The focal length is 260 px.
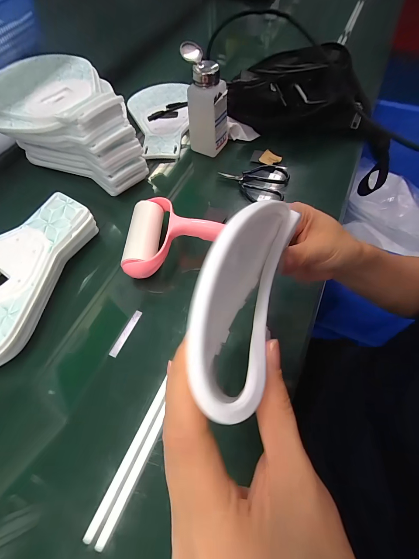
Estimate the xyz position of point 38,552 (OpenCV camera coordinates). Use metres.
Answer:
(-0.534, 0.854, 0.807)

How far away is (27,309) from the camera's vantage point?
0.304 metres

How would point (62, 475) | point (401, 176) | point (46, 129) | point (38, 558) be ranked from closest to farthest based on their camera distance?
point (46, 129)
point (401, 176)
point (38, 558)
point (62, 475)

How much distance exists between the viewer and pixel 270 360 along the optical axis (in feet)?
0.381

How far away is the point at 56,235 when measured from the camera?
1.127 feet

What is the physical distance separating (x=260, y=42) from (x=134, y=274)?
1356 mm

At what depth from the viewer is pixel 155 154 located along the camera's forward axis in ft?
1.567

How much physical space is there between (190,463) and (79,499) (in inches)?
50.49

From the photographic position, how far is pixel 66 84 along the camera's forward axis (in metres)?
0.422

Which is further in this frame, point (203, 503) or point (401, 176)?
point (401, 176)

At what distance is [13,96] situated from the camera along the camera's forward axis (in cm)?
41.1

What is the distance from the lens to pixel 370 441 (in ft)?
1.042

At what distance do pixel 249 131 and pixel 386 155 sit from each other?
0.888 feet

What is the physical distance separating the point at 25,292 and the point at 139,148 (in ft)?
0.860

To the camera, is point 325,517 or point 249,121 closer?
point 325,517

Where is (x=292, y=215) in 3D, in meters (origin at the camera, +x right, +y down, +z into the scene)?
(0.050, -0.039, 0.157)

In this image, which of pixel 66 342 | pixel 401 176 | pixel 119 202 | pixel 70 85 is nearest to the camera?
pixel 70 85

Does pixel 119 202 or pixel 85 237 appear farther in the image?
pixel 119 202

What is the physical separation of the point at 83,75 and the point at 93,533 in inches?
46.54

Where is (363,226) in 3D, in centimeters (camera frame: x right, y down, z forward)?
(37.1, -12.9, 62.2)

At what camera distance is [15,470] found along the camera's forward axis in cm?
61.3

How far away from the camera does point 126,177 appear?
0.418 metres

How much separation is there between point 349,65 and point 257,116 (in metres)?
0.169
